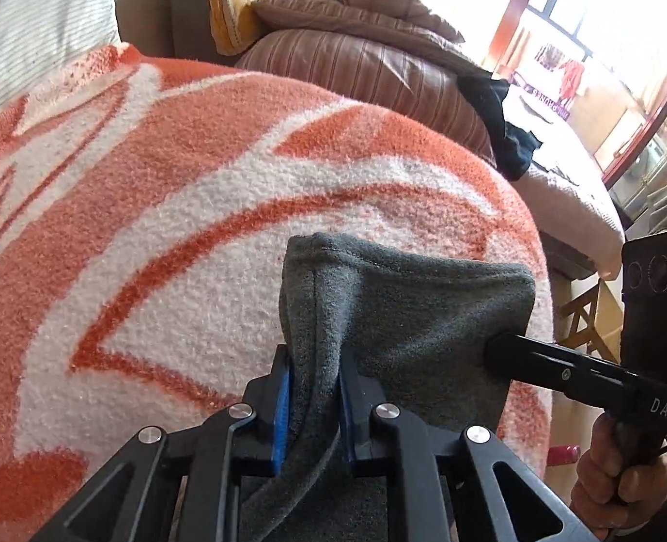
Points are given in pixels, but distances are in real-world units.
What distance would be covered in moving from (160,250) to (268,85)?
245mm

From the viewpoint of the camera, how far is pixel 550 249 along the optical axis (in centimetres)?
98.3

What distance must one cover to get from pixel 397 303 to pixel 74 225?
22.1cm

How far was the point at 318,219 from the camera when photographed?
0.706ft

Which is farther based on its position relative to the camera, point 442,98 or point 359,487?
point 442,98

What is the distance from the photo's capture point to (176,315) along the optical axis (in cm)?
15.4

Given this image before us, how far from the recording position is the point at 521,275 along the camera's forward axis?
0.126m

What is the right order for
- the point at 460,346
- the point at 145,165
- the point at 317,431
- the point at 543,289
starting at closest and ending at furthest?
the point at 317,431 < the point at 460,346 < the point at 145,165 < the point at 543,289

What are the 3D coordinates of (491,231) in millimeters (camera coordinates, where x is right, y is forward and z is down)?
(156, 262, -39)

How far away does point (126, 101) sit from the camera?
0.769ft

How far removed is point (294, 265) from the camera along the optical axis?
12.6cm

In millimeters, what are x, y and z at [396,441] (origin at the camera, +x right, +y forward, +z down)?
(17, 65, 43)

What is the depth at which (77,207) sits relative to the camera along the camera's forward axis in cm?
16.1

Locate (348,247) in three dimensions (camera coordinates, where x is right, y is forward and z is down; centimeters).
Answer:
(0.6, 12.4, -1.0)

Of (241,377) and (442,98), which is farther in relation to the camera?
(442,98)

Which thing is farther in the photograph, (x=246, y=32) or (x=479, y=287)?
(x=246, y=32)

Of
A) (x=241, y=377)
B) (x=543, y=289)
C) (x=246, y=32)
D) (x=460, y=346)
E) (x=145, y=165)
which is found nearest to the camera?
(x=460, y=346)

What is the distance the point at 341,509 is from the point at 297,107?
334 mm

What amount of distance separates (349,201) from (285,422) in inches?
7.18

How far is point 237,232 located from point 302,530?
177 mm

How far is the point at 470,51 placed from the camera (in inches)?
51.50

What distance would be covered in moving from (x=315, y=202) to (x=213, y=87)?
8.02 inches

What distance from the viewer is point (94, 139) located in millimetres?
198
